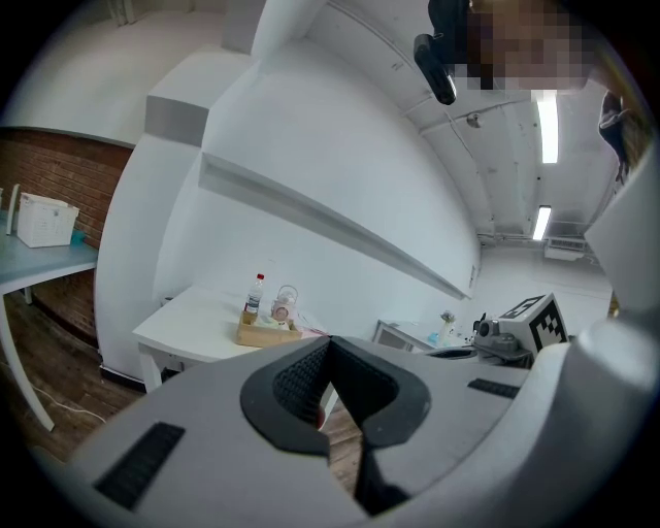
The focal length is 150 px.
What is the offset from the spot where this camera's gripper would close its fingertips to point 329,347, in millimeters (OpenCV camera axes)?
(-8, 5, -11)

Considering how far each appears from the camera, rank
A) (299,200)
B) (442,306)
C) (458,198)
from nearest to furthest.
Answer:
(299,200)
(458,198)
(442,306)

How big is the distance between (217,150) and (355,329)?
1591mm

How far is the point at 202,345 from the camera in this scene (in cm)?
34.7

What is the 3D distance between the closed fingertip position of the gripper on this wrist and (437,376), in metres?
0.071

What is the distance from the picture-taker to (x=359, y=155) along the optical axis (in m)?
0.986

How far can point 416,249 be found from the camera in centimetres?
140.8

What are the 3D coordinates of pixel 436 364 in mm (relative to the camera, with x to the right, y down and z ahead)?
(53, 51, 60)

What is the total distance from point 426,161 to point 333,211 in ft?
4.926

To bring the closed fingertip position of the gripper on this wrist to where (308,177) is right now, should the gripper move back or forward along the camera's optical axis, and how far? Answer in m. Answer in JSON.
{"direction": "forward", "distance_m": 0.715}

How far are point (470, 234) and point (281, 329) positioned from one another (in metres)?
3.740

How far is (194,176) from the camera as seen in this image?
0.567 metres

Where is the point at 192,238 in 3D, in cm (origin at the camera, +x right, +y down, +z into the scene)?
(-75.8, -12.9, 68.8)

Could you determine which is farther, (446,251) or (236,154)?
(446,251)

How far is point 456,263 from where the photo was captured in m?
2.097

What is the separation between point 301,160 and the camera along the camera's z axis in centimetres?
79.1

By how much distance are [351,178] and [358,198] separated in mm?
141

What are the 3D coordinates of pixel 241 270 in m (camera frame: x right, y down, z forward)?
(-0.519, 0.051, 0.843)

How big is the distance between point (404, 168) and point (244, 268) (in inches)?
61.76

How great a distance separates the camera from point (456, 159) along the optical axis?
5.055 feet

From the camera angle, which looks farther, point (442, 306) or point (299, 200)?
point (442, 306)

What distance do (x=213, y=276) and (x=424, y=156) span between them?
2304mm

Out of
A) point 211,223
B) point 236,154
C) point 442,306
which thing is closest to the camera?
point 236,154

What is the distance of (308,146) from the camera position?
802 mm

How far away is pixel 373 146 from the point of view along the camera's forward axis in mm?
1049

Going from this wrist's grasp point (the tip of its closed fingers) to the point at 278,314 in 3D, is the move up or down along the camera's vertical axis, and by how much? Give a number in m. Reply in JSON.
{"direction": "down", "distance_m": 0.178}
